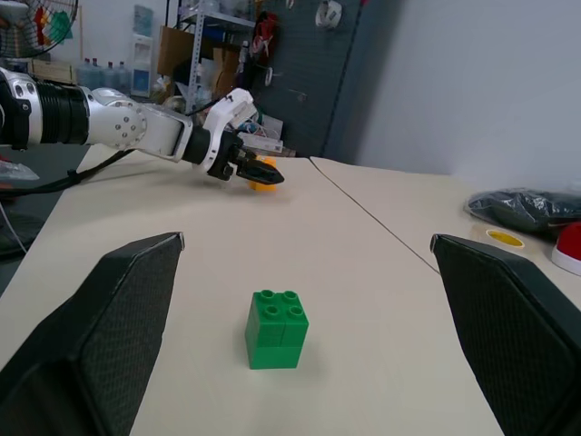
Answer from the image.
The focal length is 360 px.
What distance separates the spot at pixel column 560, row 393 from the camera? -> 58 mm
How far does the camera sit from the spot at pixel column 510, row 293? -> 69 mm
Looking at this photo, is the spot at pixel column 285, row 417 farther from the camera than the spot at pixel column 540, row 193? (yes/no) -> no
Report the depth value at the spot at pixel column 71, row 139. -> 358 mm
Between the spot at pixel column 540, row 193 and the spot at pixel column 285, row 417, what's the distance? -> 633 mm
